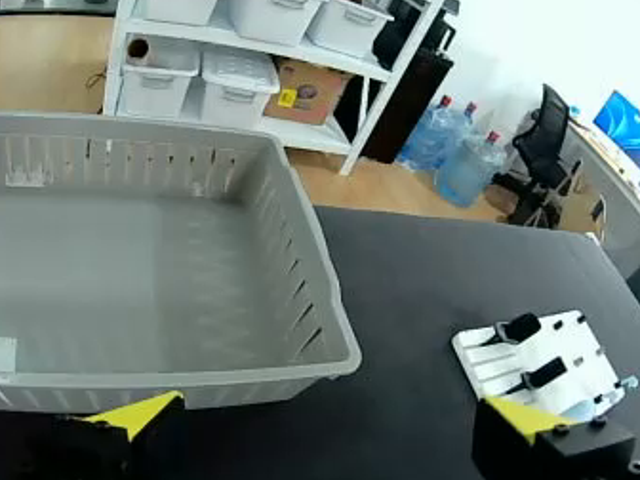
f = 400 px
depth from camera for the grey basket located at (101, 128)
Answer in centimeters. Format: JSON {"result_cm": 31.5}
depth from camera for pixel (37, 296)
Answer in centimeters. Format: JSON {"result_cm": 25.6}
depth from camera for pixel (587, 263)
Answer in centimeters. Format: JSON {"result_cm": 68.6}
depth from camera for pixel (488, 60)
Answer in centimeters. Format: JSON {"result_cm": 217.4}
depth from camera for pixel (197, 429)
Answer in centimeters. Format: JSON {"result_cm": 24.2}
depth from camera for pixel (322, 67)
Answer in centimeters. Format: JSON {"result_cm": 164.3}
